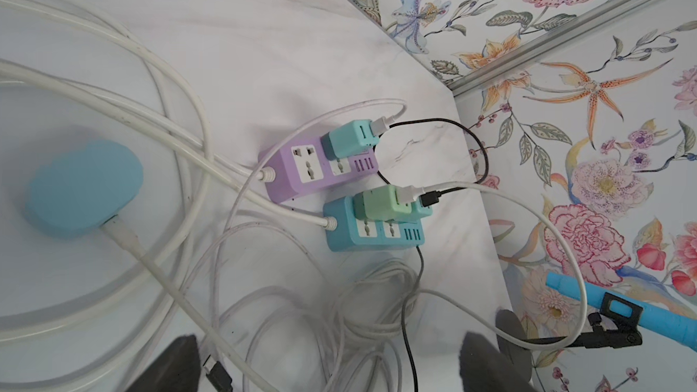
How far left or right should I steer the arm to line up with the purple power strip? 0.9in left
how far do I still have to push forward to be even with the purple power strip 8.9in
